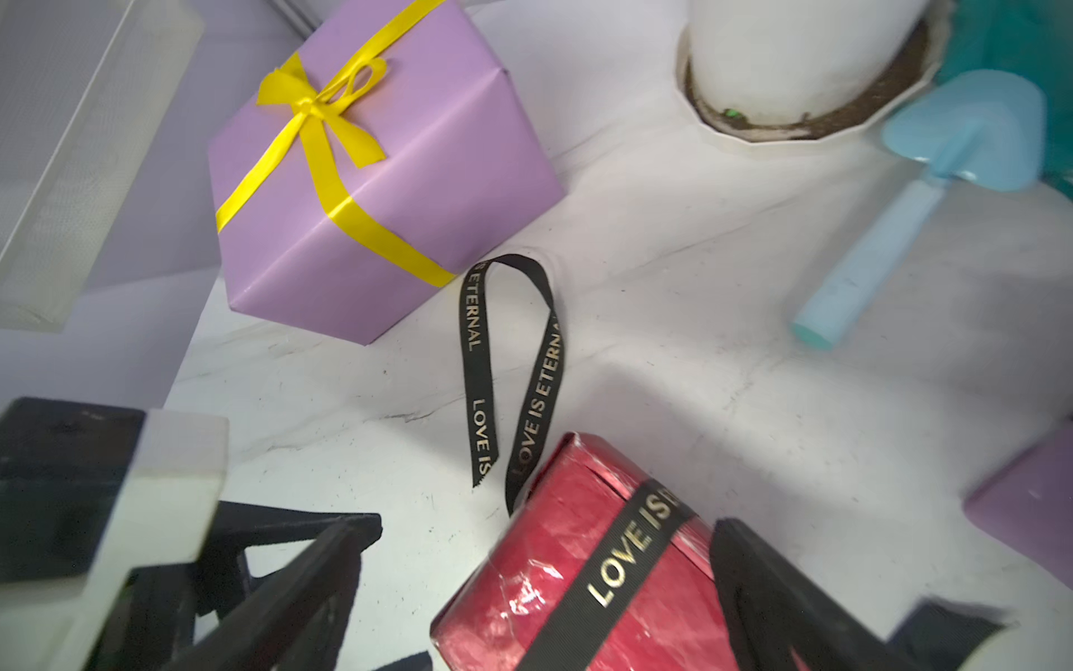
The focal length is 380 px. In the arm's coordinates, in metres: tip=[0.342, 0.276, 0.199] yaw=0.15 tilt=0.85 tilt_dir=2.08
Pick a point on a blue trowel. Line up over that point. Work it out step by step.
Blue trowel: pixel (905, 220)
Where the gripper would land: (610, 503)
Error right in the image ~ 0.168 m
Error up in the image ~ 0.142 m
Image right, in the arm's axes = (cos(yaw), sin(yaw)) = (cos(0.15), sin(0.15)) = (0.989, 0.149)
Image up, in the arm's axes = (-sin(yaw), cos(yaw)) = (-0.149, 0.989)
Move = error right * image right + error up * image up = 0.168 * (0.989, 0.149) + 0.142 * (-0.149, 0.989) = (0.145, 0.165) m
New position = tip + move = (0.342, 0.276) + (0.145, 0.165) = (0.487, 0.441) m
Length of the move = sqrt(0.145**2 + 0.165**2) = 0.220 m
Lined up already (within 0.02 m)? 0.220 >= 0.02, so no
